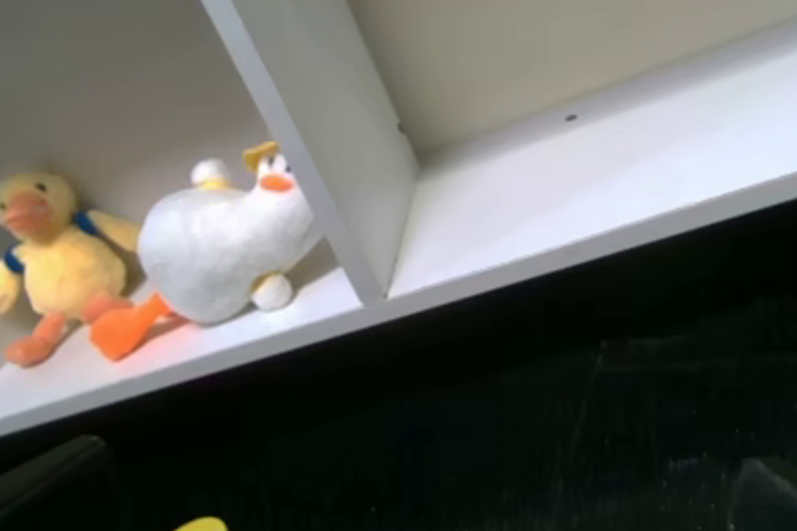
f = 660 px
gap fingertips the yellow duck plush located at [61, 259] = 0.441 metres.
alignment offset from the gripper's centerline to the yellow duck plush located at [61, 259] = Left by 0.264 metres, then down by 0.147 metres.
